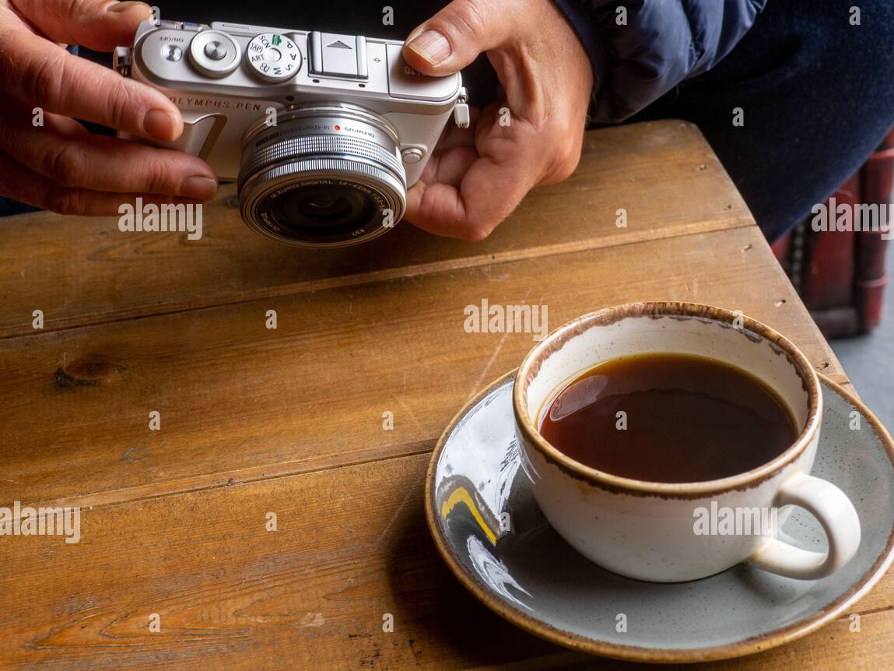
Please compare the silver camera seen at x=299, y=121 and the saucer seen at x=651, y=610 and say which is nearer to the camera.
the saucer

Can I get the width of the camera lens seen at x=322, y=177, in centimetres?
around 6.1 centimetres

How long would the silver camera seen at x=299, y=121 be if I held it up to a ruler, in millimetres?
around 120 millimetres

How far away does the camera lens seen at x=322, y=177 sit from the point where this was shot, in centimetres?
around 57.5 centimetres

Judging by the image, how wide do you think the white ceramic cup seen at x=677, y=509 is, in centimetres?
around 8.6 centimetres

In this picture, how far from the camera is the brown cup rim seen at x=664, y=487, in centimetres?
around 44.8 centimetres

